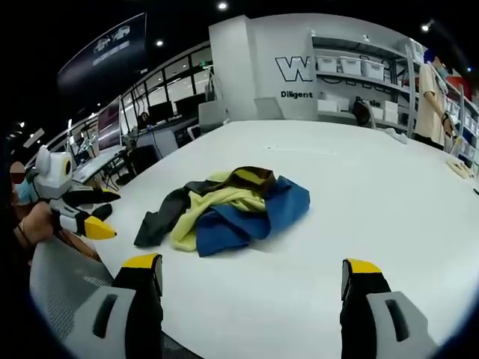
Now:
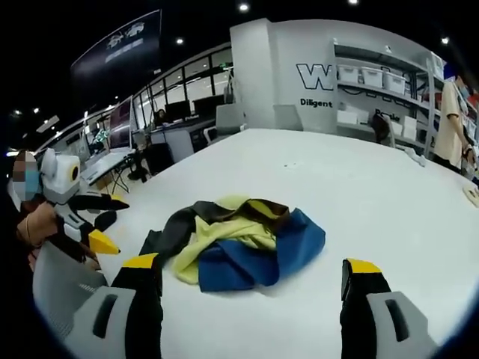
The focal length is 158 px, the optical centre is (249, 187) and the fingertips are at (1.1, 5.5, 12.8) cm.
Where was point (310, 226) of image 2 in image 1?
[294, 187]
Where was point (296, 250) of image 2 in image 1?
[284, 209]
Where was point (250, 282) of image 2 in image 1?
[245, 238]
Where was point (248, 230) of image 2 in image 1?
[239, 194]
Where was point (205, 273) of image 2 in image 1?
[202, 238]
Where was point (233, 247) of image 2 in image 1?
[226, 210]
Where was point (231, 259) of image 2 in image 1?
[226, 219]
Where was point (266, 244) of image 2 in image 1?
[256, 206]
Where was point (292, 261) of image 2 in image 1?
[282, 218]
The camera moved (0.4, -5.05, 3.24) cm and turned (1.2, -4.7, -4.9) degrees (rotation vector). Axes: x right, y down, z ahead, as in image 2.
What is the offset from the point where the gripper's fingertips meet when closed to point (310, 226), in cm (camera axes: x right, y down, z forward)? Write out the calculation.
Same point in image 1: (294, 187)
Lens distortion: too large to triangulate
Depth ~ 23.7 cm
Right of the camera ~ 9.9 cm
Down from the camera ~ 6.3 cm
From the fingertips = (right, down, depth) - fingertips = (9.9, 6.3, 23.7) - (1.1, 5.5, 12.8) = (8.8, 0.8, 10.9) cm
Is that point where the fingertips would close? no
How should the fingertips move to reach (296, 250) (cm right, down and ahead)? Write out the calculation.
Same point in image 1: (284, 209)
Lens distortion: too large to triangulate
Depth ~ 20.5 cm
Right of the camera ~ 6.7 cm
Down from the camera ~ 9.0 cm
From the fingertips = (right, down, depth) - fingertips = (6.7, 9.0, 20.5) - (1.1, 5.5, 12.8) = (5.6, 3.5, 7.7) cm
Is that point where the fingertips would close? no
